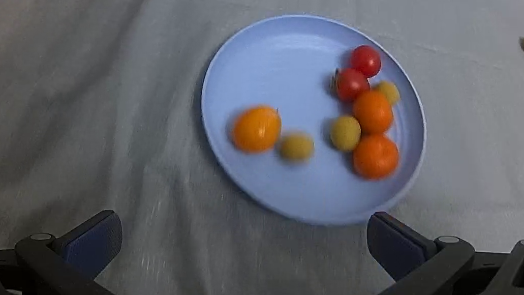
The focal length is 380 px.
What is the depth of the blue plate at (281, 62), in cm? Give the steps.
Real span ≈ 19.1 cm
Edges: (220, 48), (406, 190)
Span in the image = √((406 − 220)² + (190 − 48)²) = 234 px
Distance = focal length × real span ÷ span in the image = 380 × 19.1 ÷ 234 = 31.0 cm
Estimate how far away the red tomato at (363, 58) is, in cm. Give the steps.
Real span ≈ 3.0 cm
Edges: (352, 51), (379, 69)
Span in the image = √((379 − 352)² + (69 − 51)²) = 32 px
Distance = focal length × real span ÷ span in the image = 380 × 3.0 ÷ 32 = 35.6 cm
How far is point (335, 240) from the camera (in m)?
0.273
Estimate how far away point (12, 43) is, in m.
0.171
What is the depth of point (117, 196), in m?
0.271
